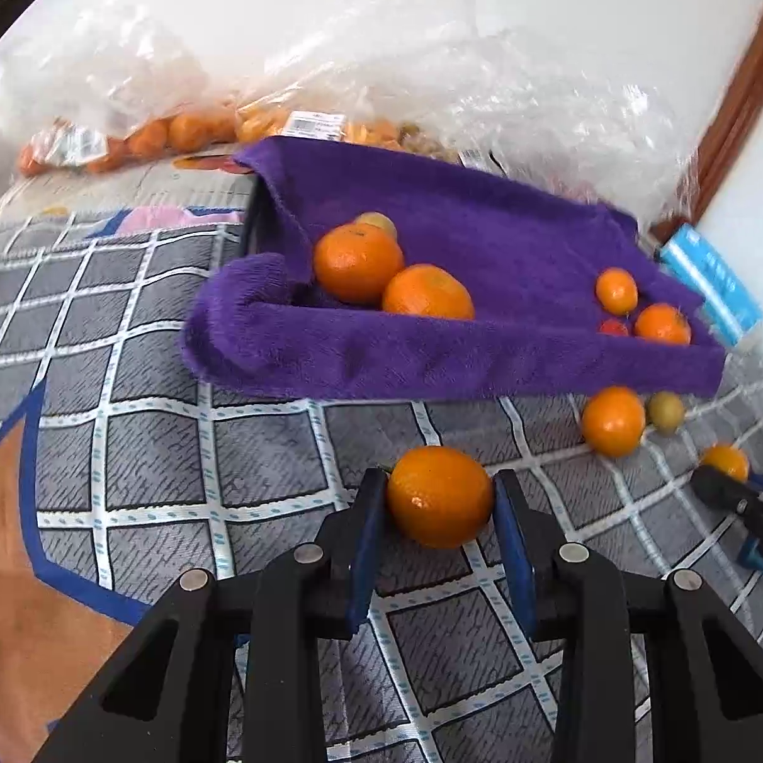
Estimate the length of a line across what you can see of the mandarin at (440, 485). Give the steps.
Physical size ≈ 3.1 cm
Edges: (440, 446), (440, 549)
Size in the image = 549 − 446 = 103 px
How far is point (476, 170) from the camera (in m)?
0.294
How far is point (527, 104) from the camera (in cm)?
30.3
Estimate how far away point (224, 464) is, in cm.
11.1
